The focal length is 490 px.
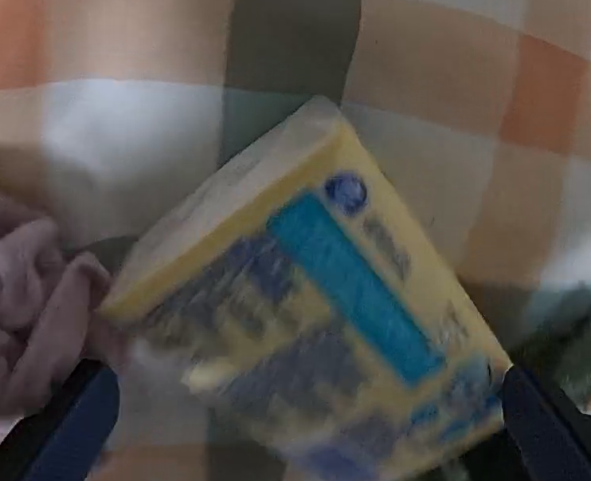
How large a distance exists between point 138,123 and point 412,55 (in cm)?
5.2

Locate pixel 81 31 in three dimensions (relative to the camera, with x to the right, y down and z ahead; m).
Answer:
(-0.034, -0.032, 0.067)

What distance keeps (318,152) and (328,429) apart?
0.222ft

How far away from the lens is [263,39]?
0.077 m

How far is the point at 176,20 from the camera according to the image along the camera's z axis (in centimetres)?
7.1

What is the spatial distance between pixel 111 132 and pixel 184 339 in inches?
1.60

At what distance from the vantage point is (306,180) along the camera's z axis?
79 millimetres

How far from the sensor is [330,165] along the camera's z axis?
3.08 inches

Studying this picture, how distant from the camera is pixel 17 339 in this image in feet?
0.276

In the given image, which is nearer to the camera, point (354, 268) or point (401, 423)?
point (354, 268)

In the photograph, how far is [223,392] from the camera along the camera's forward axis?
3.89 inches

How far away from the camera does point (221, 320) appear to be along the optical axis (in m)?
0.089

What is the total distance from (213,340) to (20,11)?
68mm

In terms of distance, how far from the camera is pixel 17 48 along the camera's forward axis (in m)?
0.065

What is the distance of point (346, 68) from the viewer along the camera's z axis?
0.085 m

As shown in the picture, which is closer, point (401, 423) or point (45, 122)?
point (45, 122)

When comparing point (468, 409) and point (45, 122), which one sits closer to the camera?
point (45, 122)

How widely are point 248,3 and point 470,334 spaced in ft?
0.268

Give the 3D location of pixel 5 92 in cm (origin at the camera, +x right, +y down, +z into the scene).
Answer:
(-4.9, -2.4, 6.8)

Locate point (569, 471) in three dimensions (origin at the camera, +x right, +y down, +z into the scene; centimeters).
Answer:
(5.2, 4.5, 7.5)

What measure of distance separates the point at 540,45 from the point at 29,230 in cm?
11.1
